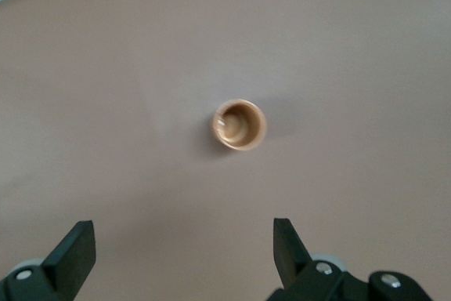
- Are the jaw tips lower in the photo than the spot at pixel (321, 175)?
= yes
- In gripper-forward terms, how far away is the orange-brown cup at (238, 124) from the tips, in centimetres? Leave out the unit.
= 42.7
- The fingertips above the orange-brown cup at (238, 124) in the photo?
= no
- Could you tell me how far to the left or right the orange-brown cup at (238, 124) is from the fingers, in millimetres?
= right by 80
